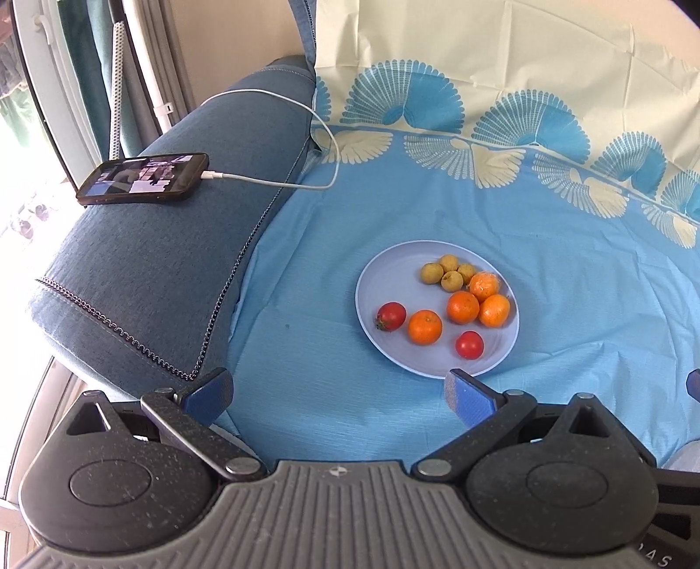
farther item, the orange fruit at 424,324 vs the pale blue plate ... The pale blue plate
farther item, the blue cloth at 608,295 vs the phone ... The blue cloth
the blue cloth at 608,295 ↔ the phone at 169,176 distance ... 23.5 in
